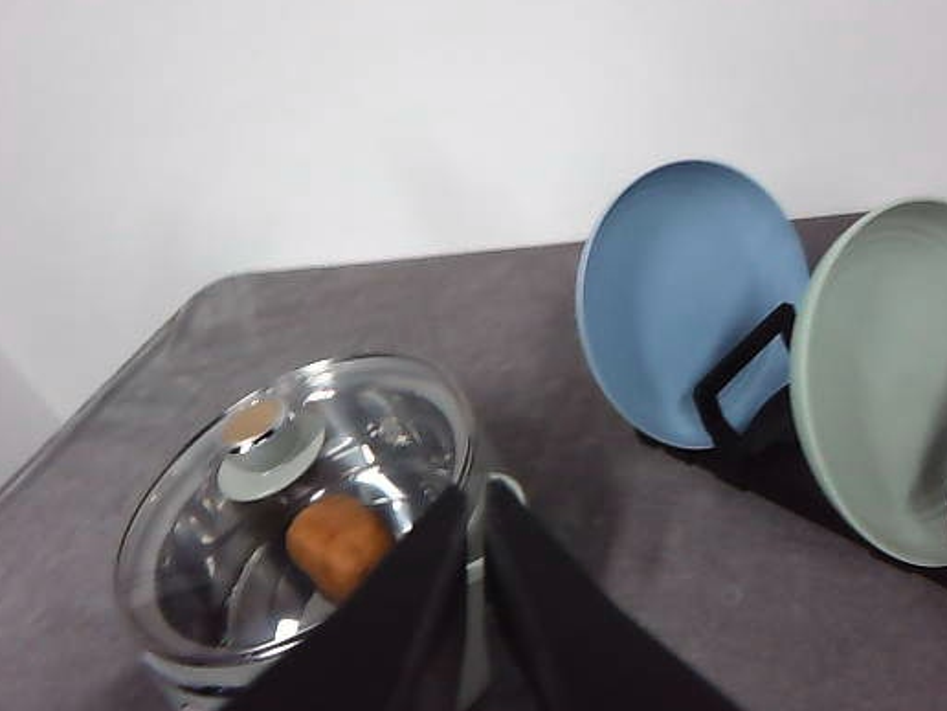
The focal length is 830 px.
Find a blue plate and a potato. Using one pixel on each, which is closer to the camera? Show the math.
Blue plate: pixel (696, 250), depth ≈ 59.7 cm
Potato: pixel (336, 539), depth ≈ 52.6 cm
Comparison: 52.6 < 59.7
Closer to the camera: potato
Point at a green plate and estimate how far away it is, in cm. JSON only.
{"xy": [920, 324], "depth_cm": 48.3}
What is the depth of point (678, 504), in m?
0.575
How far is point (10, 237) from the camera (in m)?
1.357
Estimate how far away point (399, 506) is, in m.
0.620
